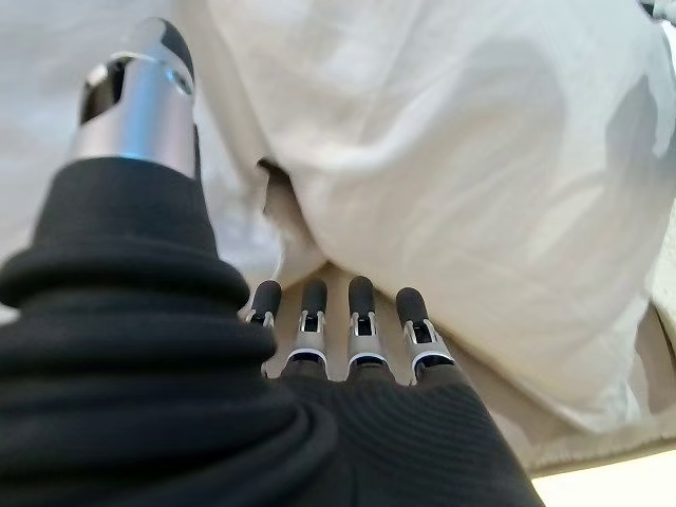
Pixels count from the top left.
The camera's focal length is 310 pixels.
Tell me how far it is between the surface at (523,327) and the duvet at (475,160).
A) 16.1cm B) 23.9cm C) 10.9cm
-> C
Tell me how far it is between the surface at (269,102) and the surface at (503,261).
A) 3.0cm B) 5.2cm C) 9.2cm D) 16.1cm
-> D
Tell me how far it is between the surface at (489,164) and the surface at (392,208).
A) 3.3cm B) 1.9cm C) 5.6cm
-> C
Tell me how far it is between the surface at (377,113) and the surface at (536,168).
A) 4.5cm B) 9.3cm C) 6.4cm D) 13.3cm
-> B
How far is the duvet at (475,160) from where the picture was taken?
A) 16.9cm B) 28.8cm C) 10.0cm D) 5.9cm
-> A
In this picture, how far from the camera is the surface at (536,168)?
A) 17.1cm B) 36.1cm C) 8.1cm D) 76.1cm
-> A
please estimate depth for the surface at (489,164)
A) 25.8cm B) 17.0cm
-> B
